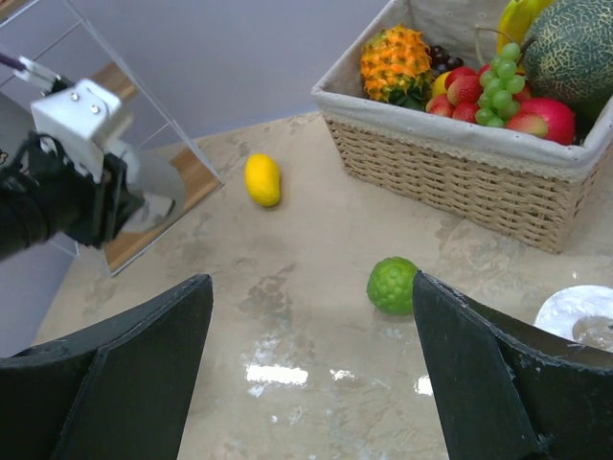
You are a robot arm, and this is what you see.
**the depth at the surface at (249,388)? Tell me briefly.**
It's roughly 52.9 centimeters from the lens.

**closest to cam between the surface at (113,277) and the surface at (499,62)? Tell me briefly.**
Going with the surface at (499,62).

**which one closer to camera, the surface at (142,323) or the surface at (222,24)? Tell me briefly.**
It looks like the surface at (142,323) is nearer.

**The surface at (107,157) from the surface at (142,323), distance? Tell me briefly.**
They're about 28.6 centimeters apart.

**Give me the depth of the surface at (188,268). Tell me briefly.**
It's roughly 69.6 centimeters from the lens.

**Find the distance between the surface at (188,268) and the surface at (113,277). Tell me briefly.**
Just about 19.3 centimeters.

